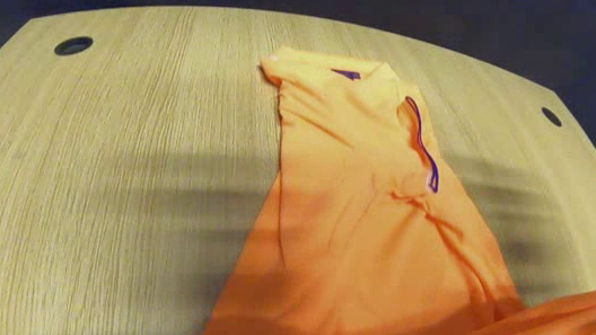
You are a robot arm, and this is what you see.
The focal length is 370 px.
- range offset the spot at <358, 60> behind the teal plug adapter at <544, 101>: No teal plug adapter in view.
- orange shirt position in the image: <360, 252>
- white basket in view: False.
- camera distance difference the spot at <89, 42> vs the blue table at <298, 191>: Can't see any blue table.
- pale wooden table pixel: <38, 263>
